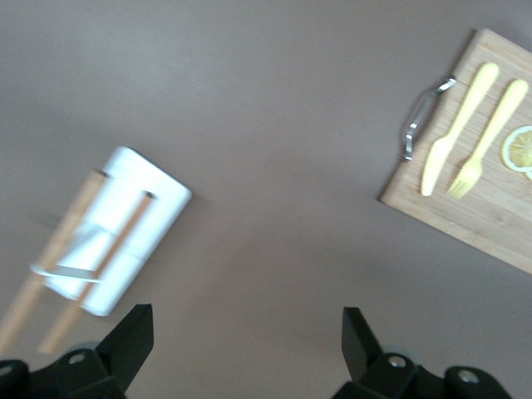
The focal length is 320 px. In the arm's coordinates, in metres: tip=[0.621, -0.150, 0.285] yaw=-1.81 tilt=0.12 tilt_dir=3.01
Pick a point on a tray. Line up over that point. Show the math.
Tray: pixel (158, 224)
Going straight down, the gripper lands at: (258, 205)
Gap right in the picture ≈ -0.135 m
Gap up in the picture ≈ -0.023 m
Picture right, in the arm's axes = (cos(yaw), sin(yaw)) = (cos(-1.81), sin(-1.81)) = (-0.237, -0.972)
Picture up, in the arm's axes = (-sin(yaw), cos(yaw)) = (0.972, -0.237)
Move = gap right × picture right + gap up × picture up = -0.135 × (-0.237, -0.972) + (-0.023) × (0.972, -0.237) = (0.010, 0.137) m
New position = tip + move = (0.621, -0.150) + (0.010, 0.137) = (0.631, -0.013) m
Distance to move = √(0.010² + 0.137²) = 0.137 m
Lined up to begin with (within 0.02 m)? 0.137 ≥ 0.02, so no
